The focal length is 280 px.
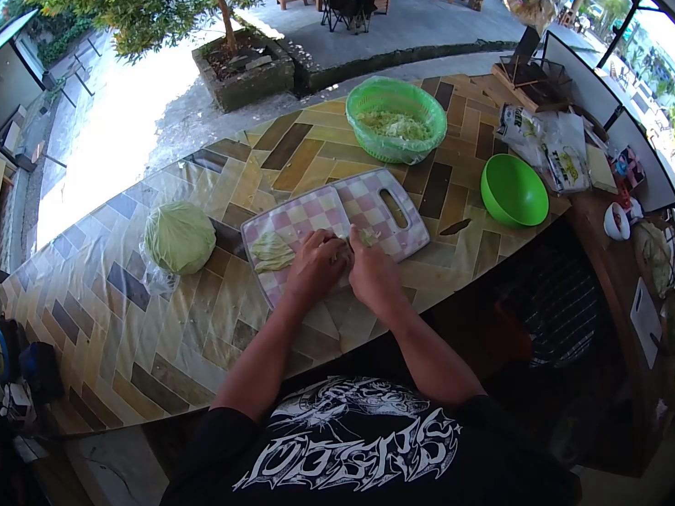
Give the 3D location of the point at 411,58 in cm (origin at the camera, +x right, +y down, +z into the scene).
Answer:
(81.6, -204.0, 238.7)

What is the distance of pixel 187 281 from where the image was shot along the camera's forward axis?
533 millimetres

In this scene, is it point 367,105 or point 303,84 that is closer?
point 367,105

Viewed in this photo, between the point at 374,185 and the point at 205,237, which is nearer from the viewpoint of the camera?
the point at 205,237

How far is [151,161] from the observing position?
188.5 centimetres

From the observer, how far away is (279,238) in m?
0.557

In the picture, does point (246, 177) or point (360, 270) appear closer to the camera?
point (360, 270)

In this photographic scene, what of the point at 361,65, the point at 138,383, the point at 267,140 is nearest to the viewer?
the point at 138,383

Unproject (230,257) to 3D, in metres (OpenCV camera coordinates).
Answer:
(-0.221, 0.010, 0.554)

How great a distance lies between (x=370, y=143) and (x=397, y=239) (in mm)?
203

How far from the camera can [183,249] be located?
474 mm

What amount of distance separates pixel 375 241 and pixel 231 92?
2032 millimetres

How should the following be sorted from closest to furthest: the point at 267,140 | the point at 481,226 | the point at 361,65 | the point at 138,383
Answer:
the point at 138,383 < the point at 481,226 < the point at 267,140 < the point at 361,65

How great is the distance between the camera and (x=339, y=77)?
7.281 feet

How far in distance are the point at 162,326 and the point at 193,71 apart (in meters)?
3.024

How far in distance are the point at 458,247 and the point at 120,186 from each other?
2.526 metres

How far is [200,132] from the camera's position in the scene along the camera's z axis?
1.957 meters

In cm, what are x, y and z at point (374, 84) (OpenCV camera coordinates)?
(9.4, -40.3, 58.5)

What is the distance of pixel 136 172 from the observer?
6.042 feet

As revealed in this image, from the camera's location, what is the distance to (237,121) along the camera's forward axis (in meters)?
2.020

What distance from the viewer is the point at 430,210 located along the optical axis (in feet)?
1.996

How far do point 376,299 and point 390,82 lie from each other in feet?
1.674

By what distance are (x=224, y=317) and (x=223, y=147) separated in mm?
436
